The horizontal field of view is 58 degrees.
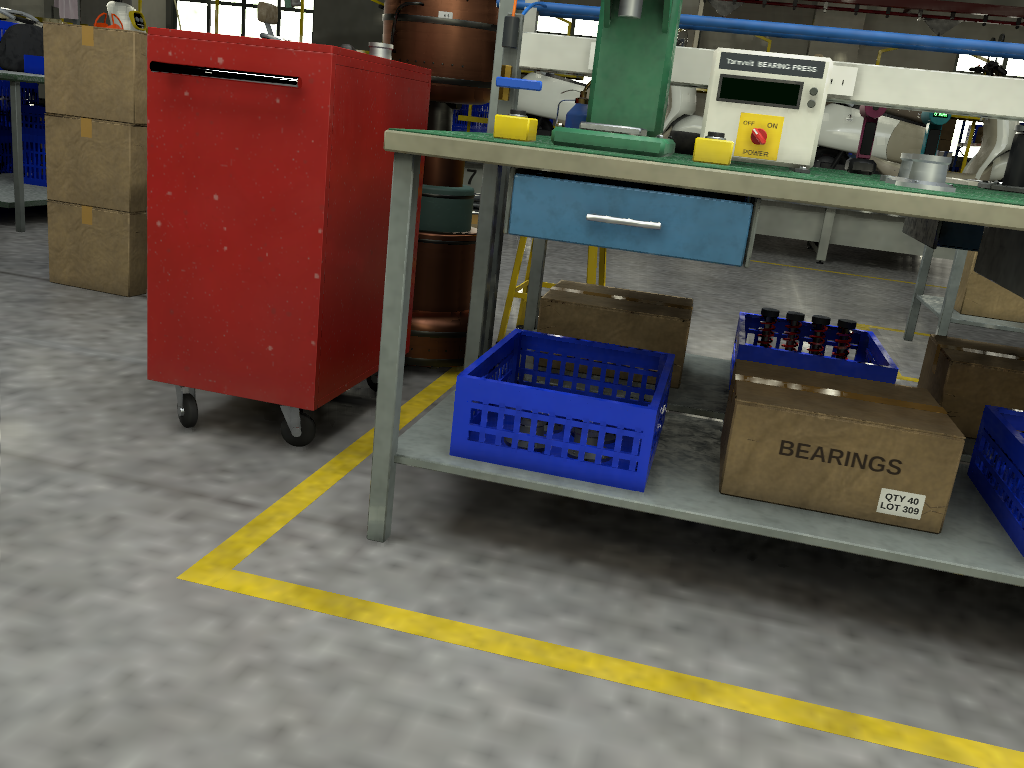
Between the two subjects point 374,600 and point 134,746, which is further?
point 374,600

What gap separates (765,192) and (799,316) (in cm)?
132.9

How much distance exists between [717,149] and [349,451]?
1192 millimetres

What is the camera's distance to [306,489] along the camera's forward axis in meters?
2.094

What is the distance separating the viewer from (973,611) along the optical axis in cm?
187.8

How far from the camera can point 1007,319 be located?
408.5 centimetres

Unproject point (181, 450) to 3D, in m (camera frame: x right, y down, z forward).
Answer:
(-0.805, 0.162, 2.236)

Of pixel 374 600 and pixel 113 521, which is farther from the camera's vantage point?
pixel 113 521

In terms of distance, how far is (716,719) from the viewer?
4.696ft

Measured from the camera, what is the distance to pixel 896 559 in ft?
5.434

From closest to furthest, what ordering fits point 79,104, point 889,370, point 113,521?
point 113,521 < point 889,370 < point 79,104

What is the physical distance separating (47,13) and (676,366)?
21.536 meters

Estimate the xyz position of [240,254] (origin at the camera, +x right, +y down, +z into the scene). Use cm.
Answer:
(-64.6, -30.8, 218.3)

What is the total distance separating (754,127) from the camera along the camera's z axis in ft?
6.010

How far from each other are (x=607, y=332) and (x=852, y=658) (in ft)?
3.815

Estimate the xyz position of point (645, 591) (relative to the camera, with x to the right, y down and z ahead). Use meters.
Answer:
(0.263, 0.409, 1.806)

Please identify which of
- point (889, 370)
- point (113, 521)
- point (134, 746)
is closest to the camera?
point (134, 746)

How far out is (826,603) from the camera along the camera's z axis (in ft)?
6.042

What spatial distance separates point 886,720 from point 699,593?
0.433m

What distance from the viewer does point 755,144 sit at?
1.839m

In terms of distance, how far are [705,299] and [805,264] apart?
254.3 centimetres

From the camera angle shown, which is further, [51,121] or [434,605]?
[51,121]

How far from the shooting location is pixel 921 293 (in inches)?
181.15
